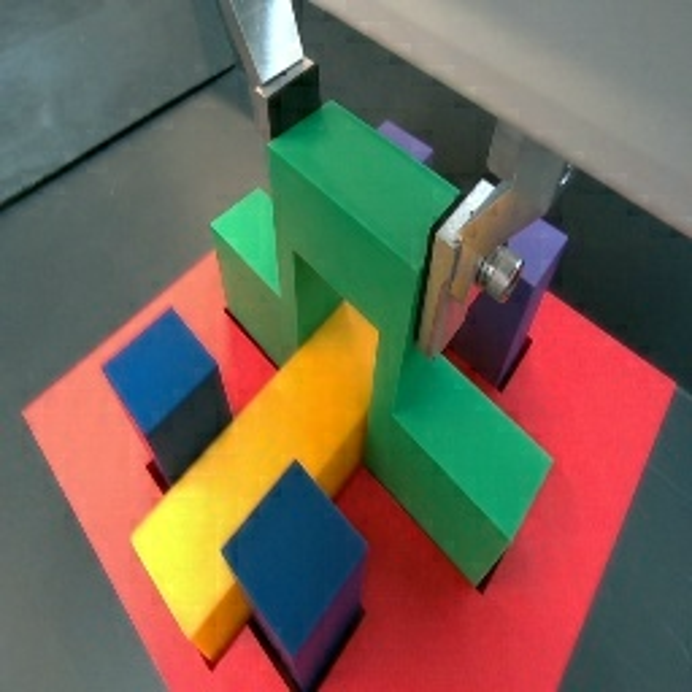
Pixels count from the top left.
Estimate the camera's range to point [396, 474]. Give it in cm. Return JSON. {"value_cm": 17.5}
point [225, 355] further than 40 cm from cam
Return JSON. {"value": false}
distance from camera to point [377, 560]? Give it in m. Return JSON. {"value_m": 0.171}
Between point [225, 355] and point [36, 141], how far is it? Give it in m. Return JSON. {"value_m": 0.285}
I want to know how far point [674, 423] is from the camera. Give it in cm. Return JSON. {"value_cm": 26.0}
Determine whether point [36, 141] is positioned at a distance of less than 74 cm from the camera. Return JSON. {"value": true}
